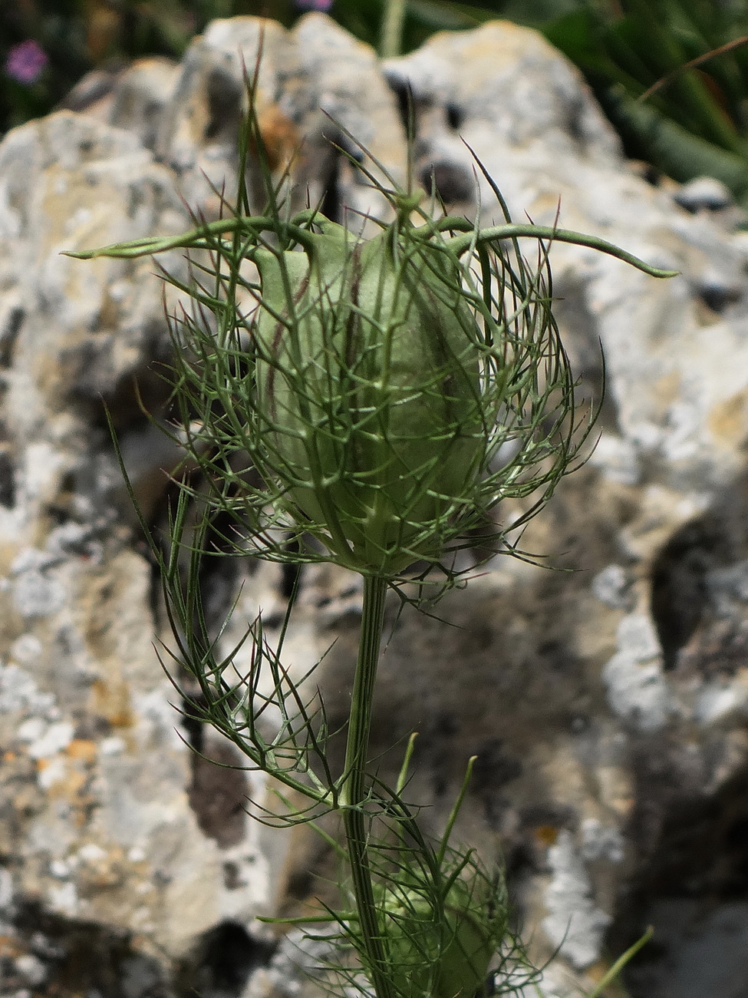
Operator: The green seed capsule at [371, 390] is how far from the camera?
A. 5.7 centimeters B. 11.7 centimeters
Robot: B
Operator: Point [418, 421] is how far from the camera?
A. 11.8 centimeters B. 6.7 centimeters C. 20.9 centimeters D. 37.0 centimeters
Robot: A
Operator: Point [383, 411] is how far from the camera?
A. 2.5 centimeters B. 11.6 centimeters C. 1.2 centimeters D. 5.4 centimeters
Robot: B
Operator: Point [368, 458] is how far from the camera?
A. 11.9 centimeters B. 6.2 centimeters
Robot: A
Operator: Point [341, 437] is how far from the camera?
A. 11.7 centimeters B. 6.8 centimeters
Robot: A
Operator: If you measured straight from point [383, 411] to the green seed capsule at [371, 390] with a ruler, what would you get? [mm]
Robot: 2 millimeters
